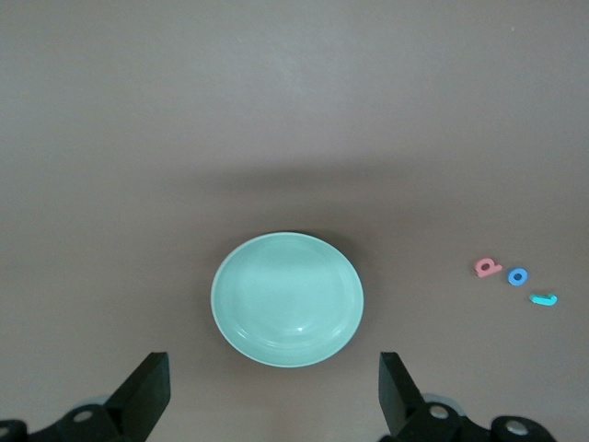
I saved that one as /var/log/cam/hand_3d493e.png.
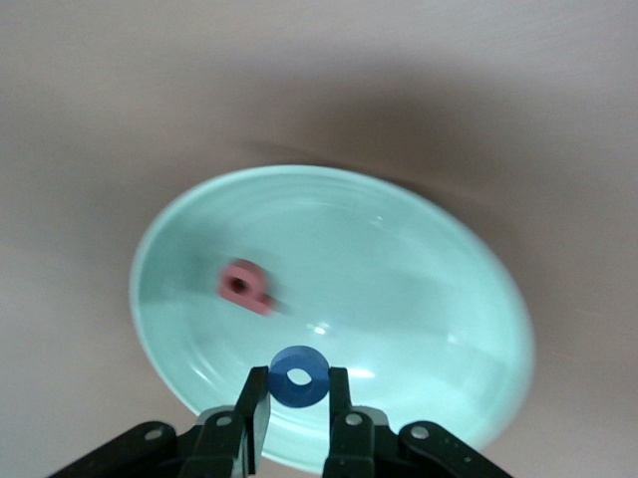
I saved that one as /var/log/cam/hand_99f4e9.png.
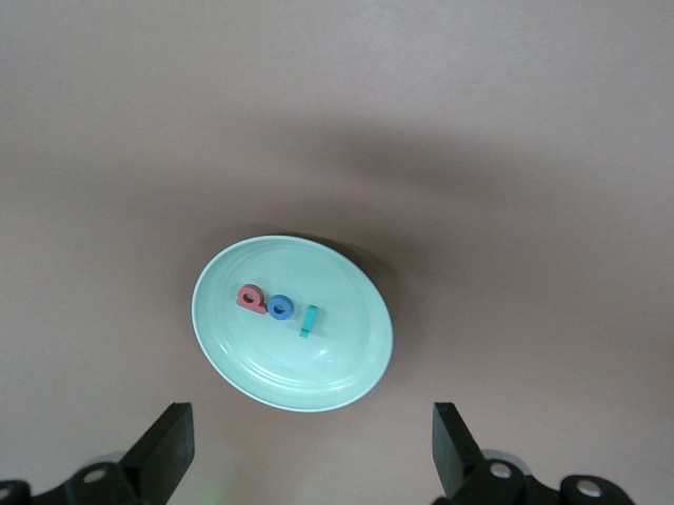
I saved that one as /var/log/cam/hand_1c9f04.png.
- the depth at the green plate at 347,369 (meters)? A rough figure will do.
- 0.42 metres.
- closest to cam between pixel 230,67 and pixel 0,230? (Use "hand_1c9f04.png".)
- Pixel 230,67.
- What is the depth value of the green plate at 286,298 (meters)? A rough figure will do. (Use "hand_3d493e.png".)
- 0.49 metres.
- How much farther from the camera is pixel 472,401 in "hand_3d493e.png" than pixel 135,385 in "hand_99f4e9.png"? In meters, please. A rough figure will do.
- 0.26 metres.
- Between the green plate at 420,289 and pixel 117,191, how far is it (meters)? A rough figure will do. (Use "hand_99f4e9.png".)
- 0.16 metres.
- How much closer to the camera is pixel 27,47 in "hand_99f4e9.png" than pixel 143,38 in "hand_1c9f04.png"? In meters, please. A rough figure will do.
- 0.16 metres.
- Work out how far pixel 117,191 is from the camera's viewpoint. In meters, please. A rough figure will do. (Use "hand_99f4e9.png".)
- 0.20 metres.
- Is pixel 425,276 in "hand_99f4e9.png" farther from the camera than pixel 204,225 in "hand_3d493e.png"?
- No.
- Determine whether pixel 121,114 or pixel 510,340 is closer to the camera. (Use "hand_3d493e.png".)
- Pixel 121,114.
